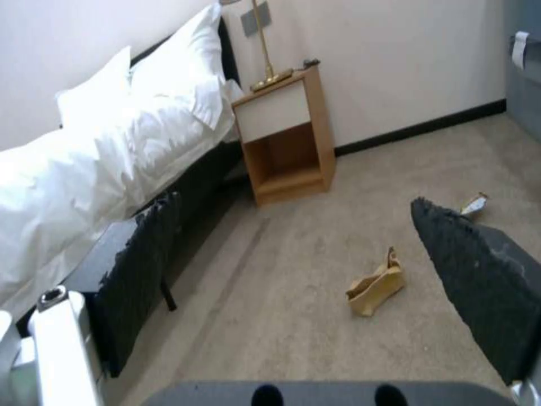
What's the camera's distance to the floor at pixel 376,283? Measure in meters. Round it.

Roughly 0.70m.

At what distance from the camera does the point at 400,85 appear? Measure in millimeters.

Roughly 1460mm.

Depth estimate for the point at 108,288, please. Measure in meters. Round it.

Roughly 0.07m.

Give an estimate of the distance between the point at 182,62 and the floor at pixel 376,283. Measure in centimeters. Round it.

Roughly 135cm.

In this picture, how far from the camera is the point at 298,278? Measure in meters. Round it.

Roughly 0.93m.

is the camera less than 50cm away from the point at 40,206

No.

